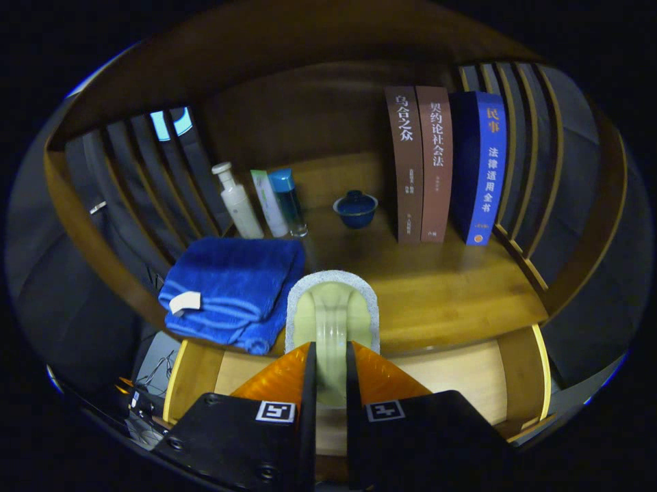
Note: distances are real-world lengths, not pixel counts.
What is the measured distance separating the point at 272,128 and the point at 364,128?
0.172 metres

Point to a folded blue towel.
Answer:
[231,290]

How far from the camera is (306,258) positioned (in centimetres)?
35.2

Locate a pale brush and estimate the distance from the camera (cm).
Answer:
(332, 314), 13.6 cm

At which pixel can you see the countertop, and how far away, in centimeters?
(450, 294), 24.2 centimeters

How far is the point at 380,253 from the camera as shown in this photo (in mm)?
329

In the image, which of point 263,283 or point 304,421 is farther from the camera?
point 263,283

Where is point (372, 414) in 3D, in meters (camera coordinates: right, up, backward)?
(0.014, -0.064, -0.052)

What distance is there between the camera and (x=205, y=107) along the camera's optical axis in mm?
319

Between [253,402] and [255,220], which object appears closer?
[253,402]

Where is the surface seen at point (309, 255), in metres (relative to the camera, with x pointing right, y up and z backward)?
(-0.030, -0.018, -0.357)

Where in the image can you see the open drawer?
(522,372)

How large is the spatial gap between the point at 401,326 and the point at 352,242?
0.182 metres

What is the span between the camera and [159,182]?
0.265 metres

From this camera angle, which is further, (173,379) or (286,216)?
(286,216)

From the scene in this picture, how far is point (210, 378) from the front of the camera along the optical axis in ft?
0.921

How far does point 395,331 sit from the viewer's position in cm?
22.1

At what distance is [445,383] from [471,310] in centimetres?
14.6

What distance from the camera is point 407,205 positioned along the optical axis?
0.290m

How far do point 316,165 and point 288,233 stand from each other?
0.165 meters

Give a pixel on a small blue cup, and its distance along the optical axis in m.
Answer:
(356, 208), 0.360 m

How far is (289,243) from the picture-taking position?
298mm
